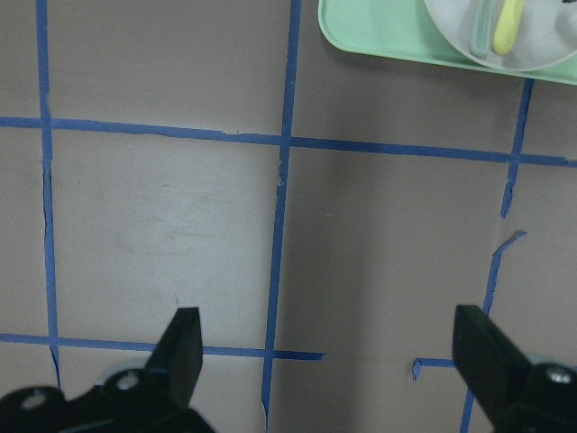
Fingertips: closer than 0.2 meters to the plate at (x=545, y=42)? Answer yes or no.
no

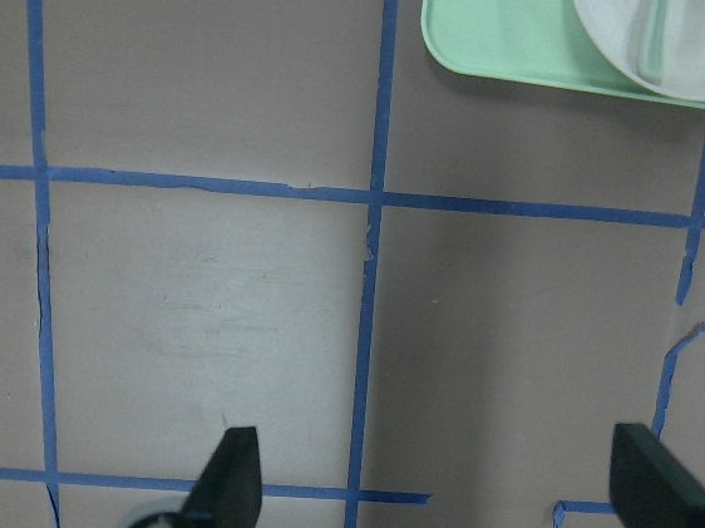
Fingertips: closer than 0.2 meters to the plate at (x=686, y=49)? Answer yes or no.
no

